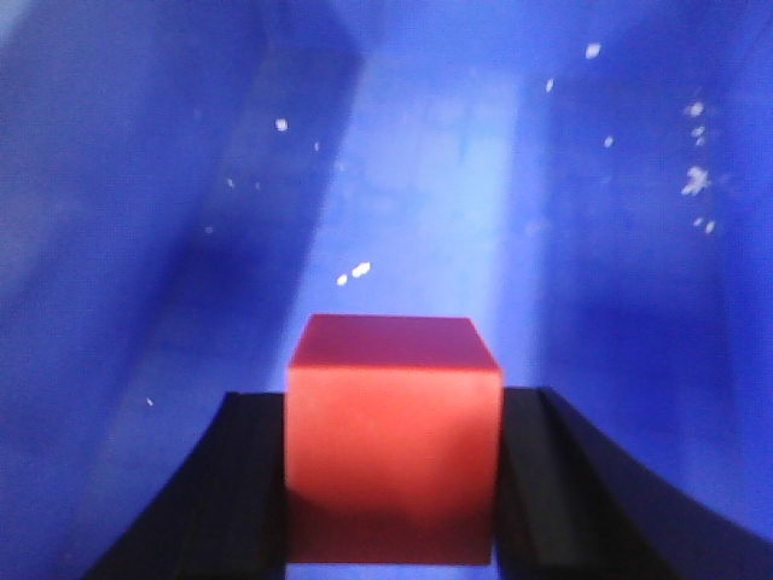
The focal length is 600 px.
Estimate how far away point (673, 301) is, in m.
0.337
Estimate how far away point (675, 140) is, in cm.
39.6
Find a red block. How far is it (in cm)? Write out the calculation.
Location: (393, 399)
Opposite edges: (286, 438), (497, 440)
Size in the image = sqrt((497 - 286)^2 + (440 - 438)^2) = 211 px
True size: about 3.3 cm
Distance from the camera = focal length * true size / size in the image = 600 * 3.3 / 211 = 9.4 cm
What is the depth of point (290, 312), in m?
0.333
